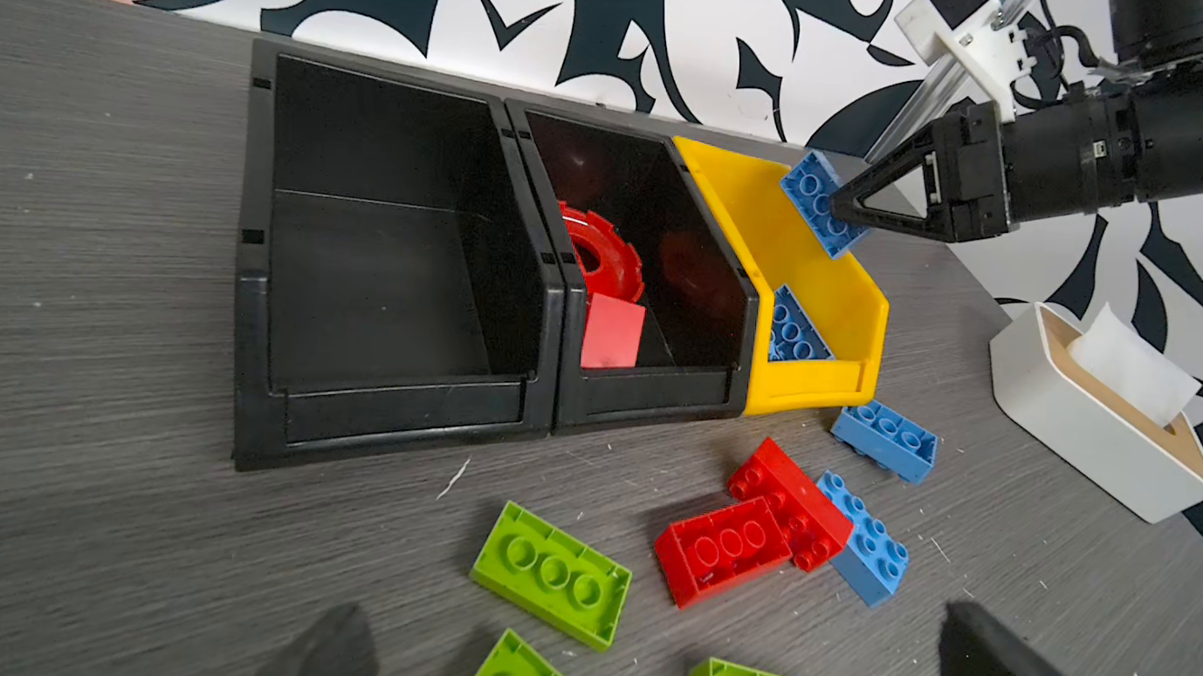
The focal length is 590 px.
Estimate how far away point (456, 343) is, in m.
0.319
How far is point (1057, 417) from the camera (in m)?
0.531
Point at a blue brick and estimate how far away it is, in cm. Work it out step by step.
Pixel: (814, 196)
Edge pixels: (798, 164), (853, 244)
Size in pixels = √((853 − 798)² + (244 − 164)²) = 97 px
True size ≈ 6.3 cm
Distance from the camera = focal length × true size ÷ size in pixels = 590 × 6.3 ÷ 97 = 38.3 cm
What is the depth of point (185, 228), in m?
0.292
